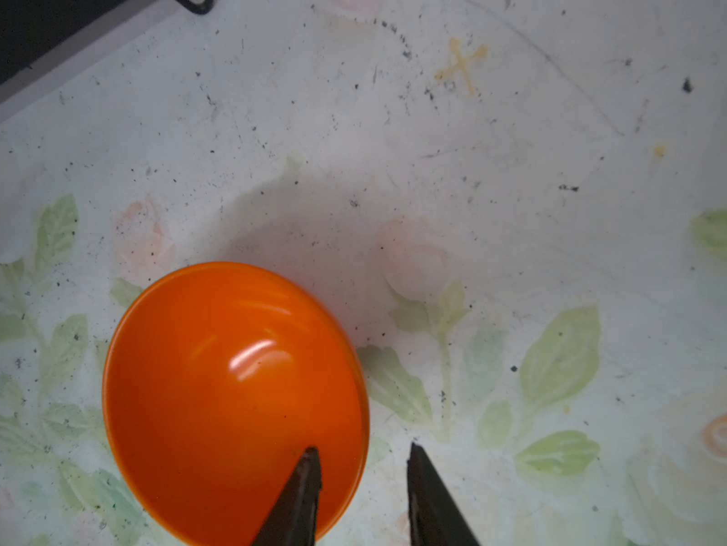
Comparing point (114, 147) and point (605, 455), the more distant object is point (114, 147).
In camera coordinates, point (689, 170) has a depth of one hundred thirty-eight millimetres.
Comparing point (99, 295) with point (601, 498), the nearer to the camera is point (601, 498).
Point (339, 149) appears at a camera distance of one hundred sixty-three millimetres.
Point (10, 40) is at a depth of one hundred fifty millimetres.
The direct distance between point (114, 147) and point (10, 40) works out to fifty-two millimetres.
